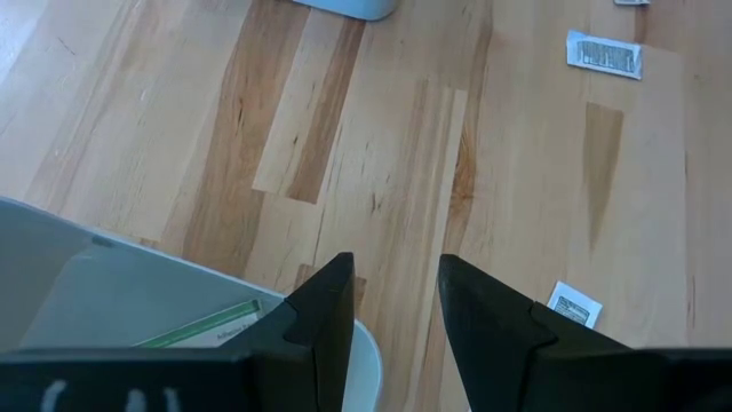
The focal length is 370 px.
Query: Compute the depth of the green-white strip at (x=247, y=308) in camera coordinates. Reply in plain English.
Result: Roughly 9 inches from the viewpoint.
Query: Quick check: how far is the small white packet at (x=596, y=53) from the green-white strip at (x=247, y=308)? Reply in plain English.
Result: ~13 inches
